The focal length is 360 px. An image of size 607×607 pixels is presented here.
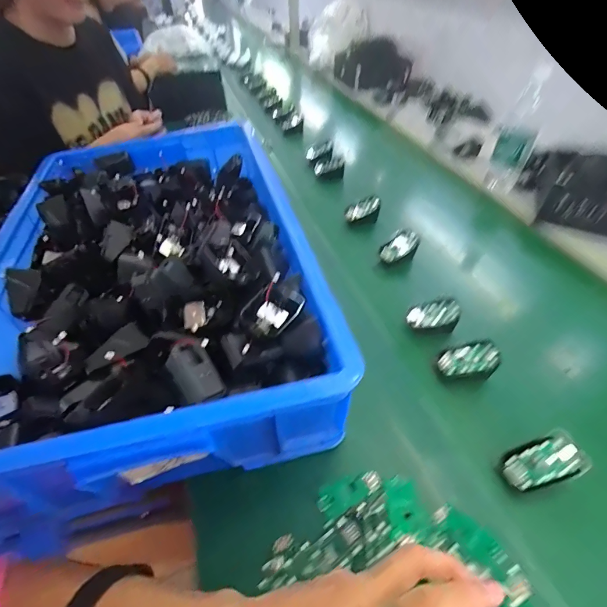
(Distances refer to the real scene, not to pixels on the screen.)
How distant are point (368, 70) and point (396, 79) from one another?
4.59 inches

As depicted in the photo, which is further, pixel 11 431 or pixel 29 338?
pixel 29 338

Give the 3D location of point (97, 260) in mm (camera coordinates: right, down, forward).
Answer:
(-289, -61, 502)

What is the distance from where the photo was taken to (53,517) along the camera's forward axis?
13.90 inches

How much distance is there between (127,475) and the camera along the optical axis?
1.161 ft

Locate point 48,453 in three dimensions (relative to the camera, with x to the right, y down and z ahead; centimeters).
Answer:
(-19.1, 11.2, 26.8)

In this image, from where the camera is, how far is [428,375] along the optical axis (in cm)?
50.1

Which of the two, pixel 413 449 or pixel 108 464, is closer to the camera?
pixel 108 464

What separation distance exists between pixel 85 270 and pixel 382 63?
1.324m

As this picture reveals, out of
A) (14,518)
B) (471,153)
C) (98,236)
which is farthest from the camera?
(471,153)

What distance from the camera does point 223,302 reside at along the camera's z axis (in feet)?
1.280

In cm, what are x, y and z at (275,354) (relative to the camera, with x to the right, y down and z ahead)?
(-2.8, 5.1, 35.8)

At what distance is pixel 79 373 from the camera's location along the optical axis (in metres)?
0.350

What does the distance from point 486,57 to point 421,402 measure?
1.560m

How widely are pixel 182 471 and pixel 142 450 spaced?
106 mm

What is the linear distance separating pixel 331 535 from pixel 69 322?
15.11 inches

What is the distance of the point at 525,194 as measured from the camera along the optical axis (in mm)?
828

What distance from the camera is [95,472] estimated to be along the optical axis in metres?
0.292

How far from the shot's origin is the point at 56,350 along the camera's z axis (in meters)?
0.398

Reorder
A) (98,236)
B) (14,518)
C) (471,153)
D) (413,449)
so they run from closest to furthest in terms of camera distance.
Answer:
(14,518)
(413,449)
(98,236)
(471,153)

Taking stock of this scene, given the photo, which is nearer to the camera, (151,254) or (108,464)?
(108,464)

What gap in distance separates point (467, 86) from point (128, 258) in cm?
162.3

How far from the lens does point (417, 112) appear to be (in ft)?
3.829
